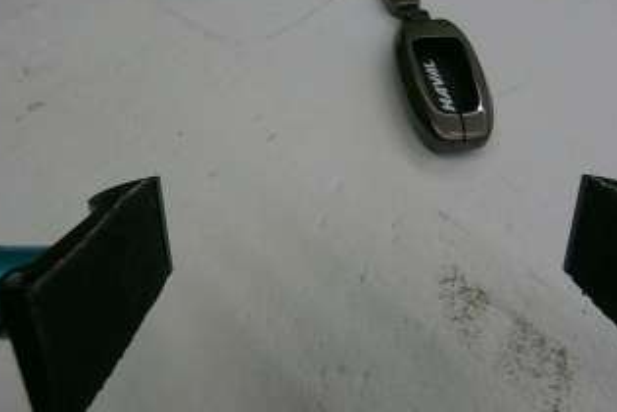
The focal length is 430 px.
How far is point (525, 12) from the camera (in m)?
0.258
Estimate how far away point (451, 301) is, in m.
0.149
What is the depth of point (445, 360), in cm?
13.8
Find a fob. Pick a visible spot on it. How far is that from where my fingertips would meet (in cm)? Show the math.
Where the fingertips would meet: at (354, 200), depth ≈ 11.2 cm
Fob: at (441, 71), depth ≈ 20.5 cm
Forward = object depth - fingertip depth = 20.5 - 11.2 = 9.3 cm
Right of the fingertips ≈ 4.9 cm
Down from the fingertips ≈ -5.7 cm
Straight-line distance = sqrt(forward^2 + right^2 + down^2) = sqrt(9.3^2 + 4.9^2 + (-5.7)^2) = 12.0 cm
